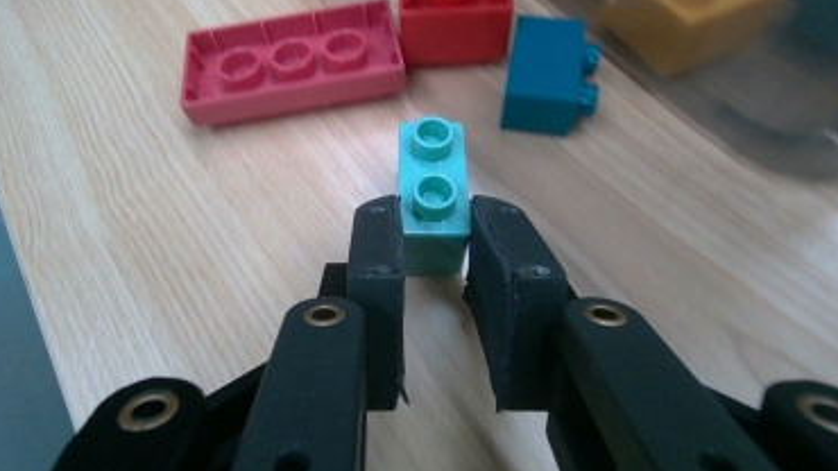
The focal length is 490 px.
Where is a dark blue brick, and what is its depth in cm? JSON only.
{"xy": [544, 73], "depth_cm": 13.0}
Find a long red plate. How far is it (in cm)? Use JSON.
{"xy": [295, 60], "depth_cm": 15.2}
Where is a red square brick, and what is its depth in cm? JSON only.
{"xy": [456, 3], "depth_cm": 14.2}
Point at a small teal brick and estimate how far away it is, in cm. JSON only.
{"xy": [433, 195], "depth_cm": 9.9}
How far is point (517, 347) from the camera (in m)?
0.074
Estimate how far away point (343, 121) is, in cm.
14.7
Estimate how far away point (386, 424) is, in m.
0.104
